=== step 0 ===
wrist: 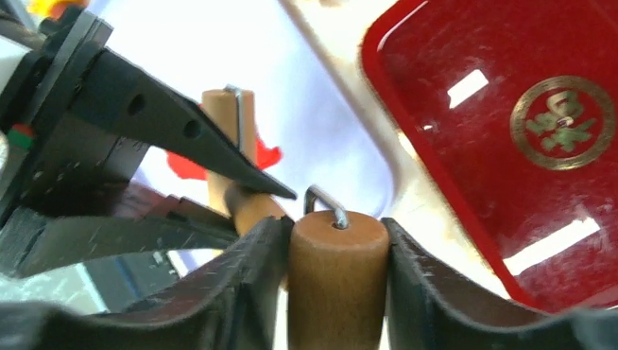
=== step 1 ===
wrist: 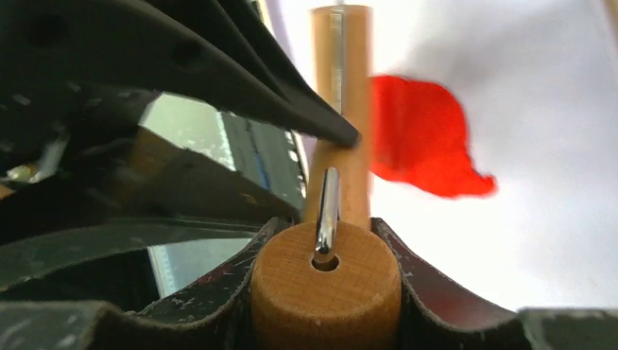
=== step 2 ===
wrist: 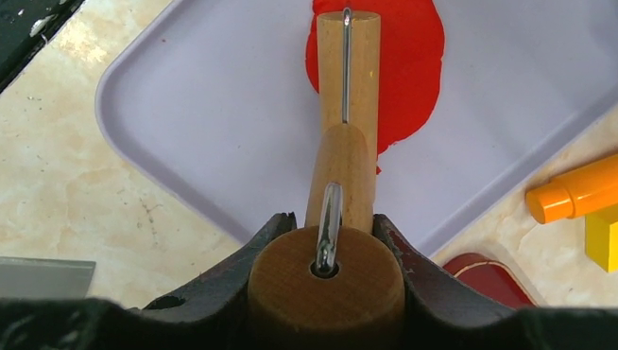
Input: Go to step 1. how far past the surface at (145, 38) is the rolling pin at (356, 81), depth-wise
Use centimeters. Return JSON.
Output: {"value_cm": 7.9}
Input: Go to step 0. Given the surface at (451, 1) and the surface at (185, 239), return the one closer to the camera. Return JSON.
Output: {"value": "surface at (185, 239)"}
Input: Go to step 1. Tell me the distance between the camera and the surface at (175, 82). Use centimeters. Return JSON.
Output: {"value_cm": 10.7}
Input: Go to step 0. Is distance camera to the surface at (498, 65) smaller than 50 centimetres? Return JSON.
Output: {"value": true}
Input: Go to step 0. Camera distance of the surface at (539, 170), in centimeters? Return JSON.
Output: {"value_cm": 24.1}
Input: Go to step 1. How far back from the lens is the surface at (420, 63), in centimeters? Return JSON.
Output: {"value_cm": 23.5}
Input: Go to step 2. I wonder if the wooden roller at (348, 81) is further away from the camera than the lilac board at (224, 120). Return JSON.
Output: {"value": false}
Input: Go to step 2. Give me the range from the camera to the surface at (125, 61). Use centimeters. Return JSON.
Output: {"value_cm": 20.1}
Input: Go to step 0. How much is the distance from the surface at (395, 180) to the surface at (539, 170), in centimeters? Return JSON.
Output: {"value_cm": 9.3}
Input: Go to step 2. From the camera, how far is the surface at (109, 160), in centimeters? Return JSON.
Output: {"value_cm": 23.1}
